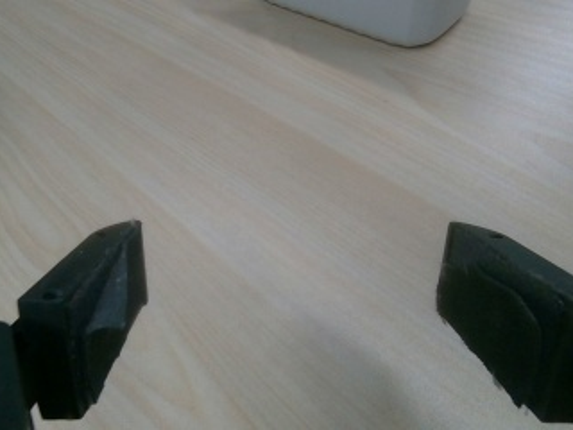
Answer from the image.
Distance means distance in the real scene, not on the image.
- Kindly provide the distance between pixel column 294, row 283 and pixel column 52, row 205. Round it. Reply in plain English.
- A string stretched from pixel column 294, row 283 to pixel column 52, row 205 would measure 13cm.
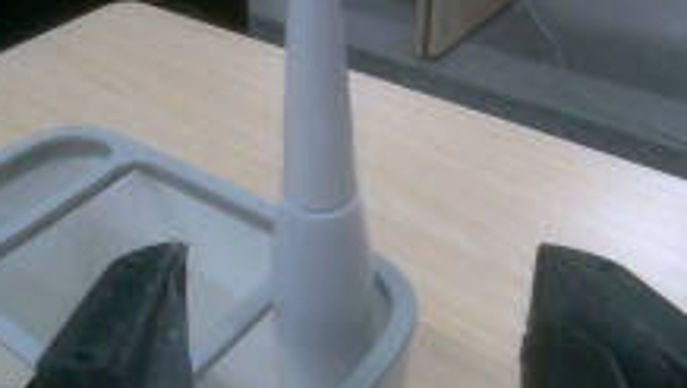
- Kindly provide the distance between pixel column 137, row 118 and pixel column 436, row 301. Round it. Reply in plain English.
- A string stretched from pixel column 137, row 118 to pixel column 436, row 301 would measure 24cm.
